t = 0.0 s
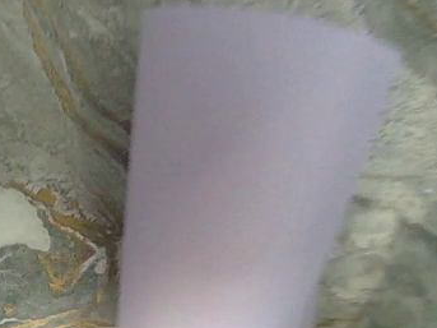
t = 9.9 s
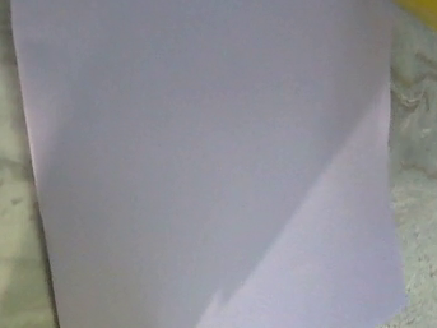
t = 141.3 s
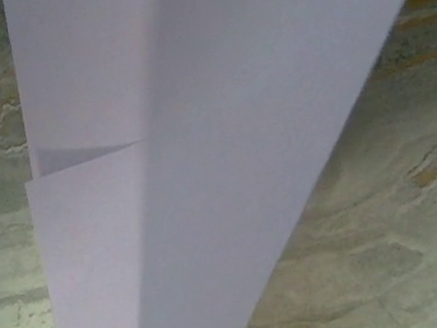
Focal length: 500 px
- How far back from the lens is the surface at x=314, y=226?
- About 4.1 inches
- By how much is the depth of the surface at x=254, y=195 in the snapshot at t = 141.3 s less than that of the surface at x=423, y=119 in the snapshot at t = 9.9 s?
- 2.2 inches
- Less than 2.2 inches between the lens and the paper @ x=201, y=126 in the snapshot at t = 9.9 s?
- No
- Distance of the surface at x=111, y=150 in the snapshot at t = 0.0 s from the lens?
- About 5.5 inches
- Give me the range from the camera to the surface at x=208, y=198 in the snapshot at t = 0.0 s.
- About 6.1 inches
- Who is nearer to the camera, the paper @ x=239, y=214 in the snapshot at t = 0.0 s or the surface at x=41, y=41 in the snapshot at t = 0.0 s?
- The surface at x=41, y=41 in the snapshot at t = 0.0 s
